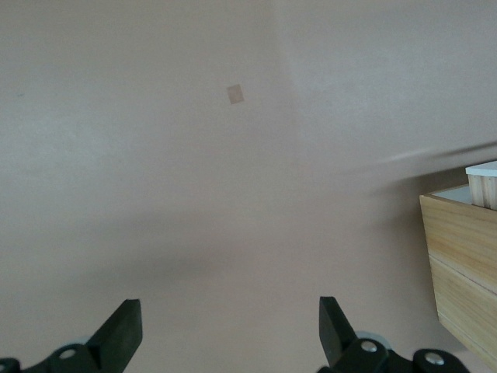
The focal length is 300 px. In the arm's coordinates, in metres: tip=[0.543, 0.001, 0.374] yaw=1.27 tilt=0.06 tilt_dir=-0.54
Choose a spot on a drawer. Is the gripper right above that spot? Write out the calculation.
Drawer: at (485, 167)
Going straight down, the gripper lands at: (248, 193)
Offset right in the image: about 0.326 m
Offset up in the image: about 0.052 m
Image right, in the arm's axes = (cos(yaw), sin(yaw)) = (cos(1.27), sin(1.27)) = (0.296, 0.955)
Image up, in the arm's axes = (-sin(yaw), cos(yaw)) = (-0.955, 0.296)
Move = offset right * image right + offset up * image up = 0.326 * (0.296, 0.955) + 0.052 * (-0.955, 0.296) = (0.047, 0.327) m
Goal = tip + move = (0.543, 0.001) + (0.047, 0.327) = (0.590, 0.328) m
Distance to move = sqrt(0.047^2 + 0.327^2) = 0.330 m
Lined up (within 0.02 m)? 0.330 >= 0.02, so no
